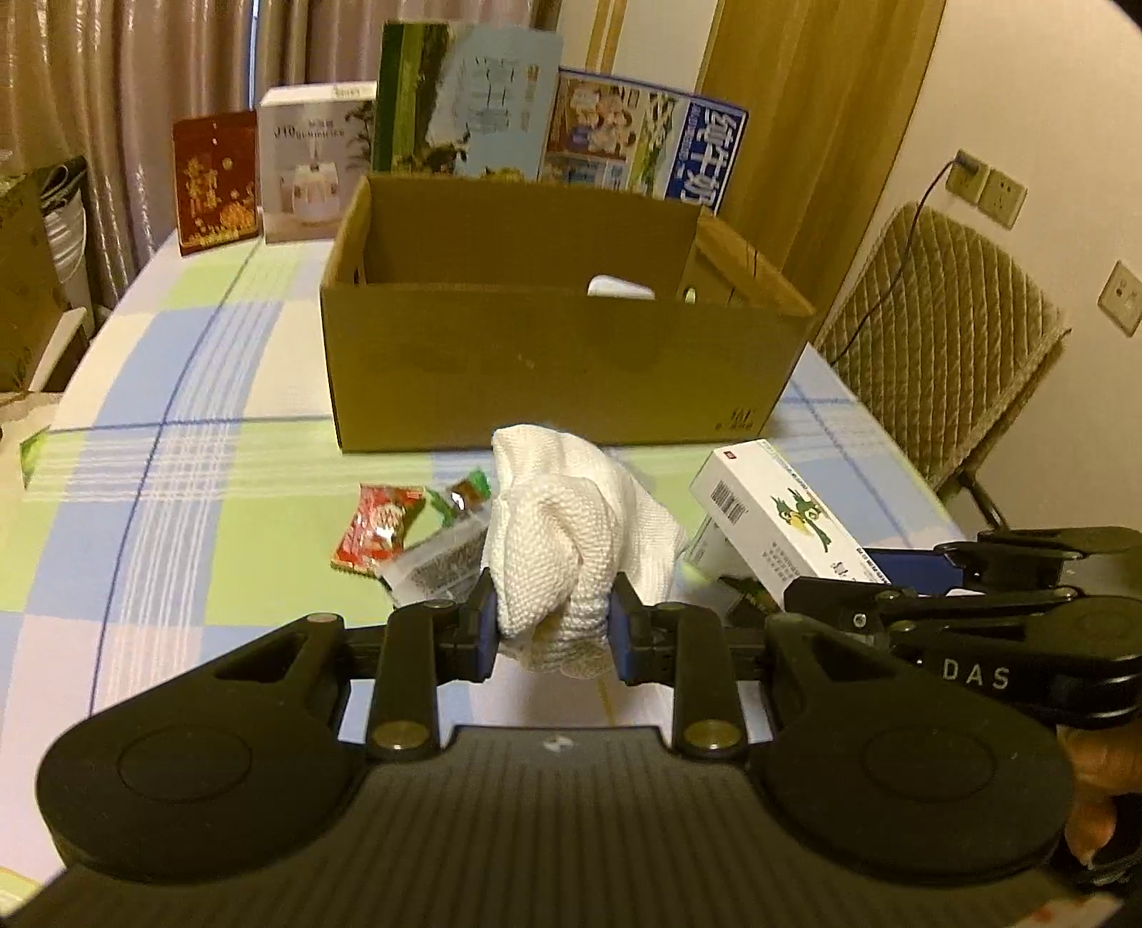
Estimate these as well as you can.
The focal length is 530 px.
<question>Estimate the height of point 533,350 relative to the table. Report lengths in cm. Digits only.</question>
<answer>8.9</answer>
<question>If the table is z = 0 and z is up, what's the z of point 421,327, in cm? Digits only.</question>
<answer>10.4</answer>
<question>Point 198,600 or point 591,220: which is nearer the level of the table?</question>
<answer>point 198,600</answer>
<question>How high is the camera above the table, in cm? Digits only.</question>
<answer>27.4</answer>
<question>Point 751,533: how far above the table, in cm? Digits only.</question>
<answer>11.6</answer>
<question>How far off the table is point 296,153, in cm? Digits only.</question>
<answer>11.8</answer>
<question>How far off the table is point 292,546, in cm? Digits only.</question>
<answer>0.0</answer>
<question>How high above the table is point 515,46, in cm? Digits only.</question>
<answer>25.2</answer>
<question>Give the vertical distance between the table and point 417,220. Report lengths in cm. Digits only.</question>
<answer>8.7</answer>
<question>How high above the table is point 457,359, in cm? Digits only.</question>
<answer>8.1</answer>
